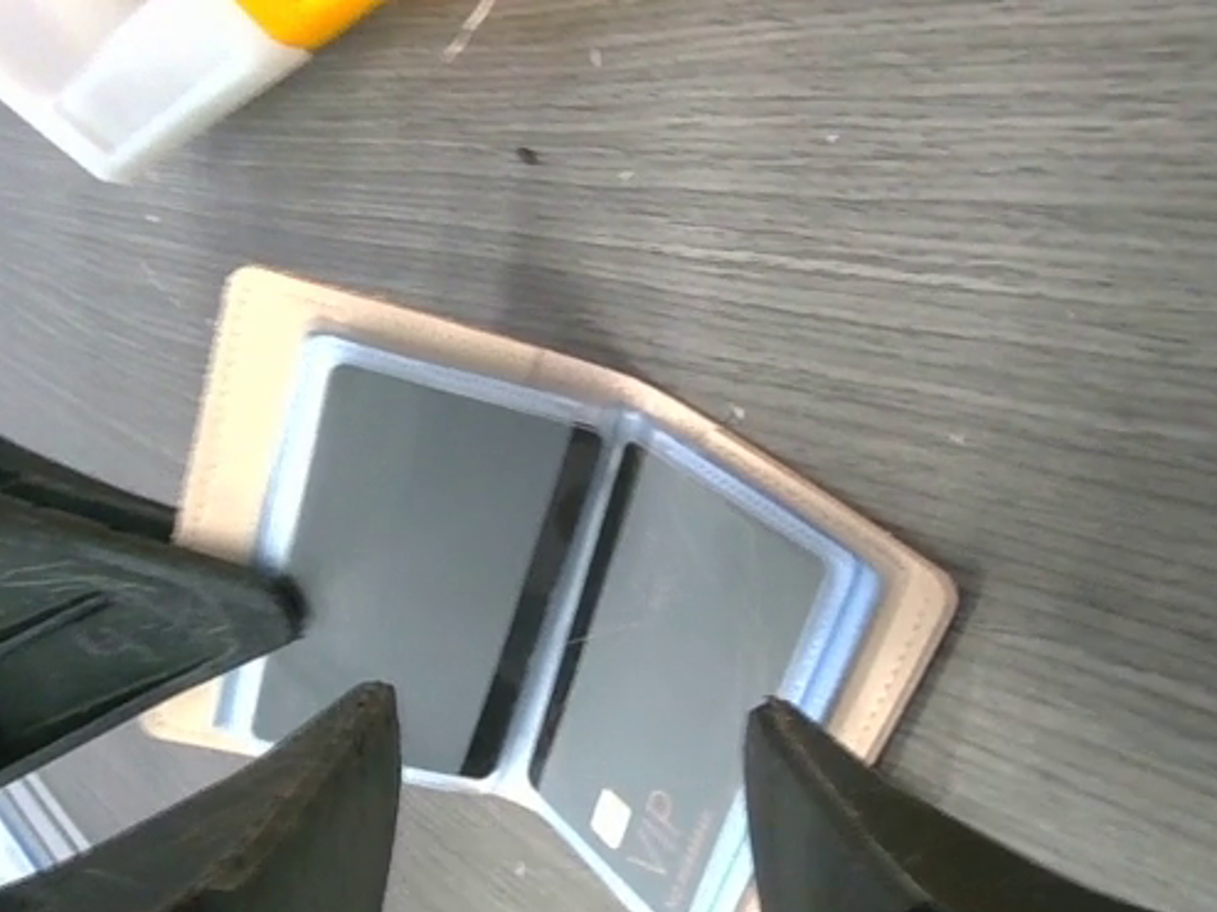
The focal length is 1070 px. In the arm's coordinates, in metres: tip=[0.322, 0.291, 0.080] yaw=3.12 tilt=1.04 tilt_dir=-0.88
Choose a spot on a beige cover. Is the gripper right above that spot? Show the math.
Beige cover: pixel (284, 309)
Where the gripper would land: (821, 653)
Error right in the picture ~ -0.077 m
Error up in the picture ~ 0.059 m
Picture right, in the arm's axes = (cos(yaw), sin(yaw)) = (cos(3.12), sin(3.12)) = (-1.000, 0.022)
Picture up, in the arm's axes = (-sin(yaw), cos(yaw)) = (-0.022, -1.000)
Move = error right * picture right + error up * picture up = -0.077 * (-1.000, 0.022) + 0.059 * (-0.022, -1.000) = (0.076, -0.061) m
Goal = tip + move = (0.322, 0.291) + (0.076, -0.061) = (0.398, 0.230) m
Length of the move = sqrt(0.076**2 + (-0.061)**2) = 0.097 m
Lined up (within 0.02 m)? 0.097 >= 0.02, so no
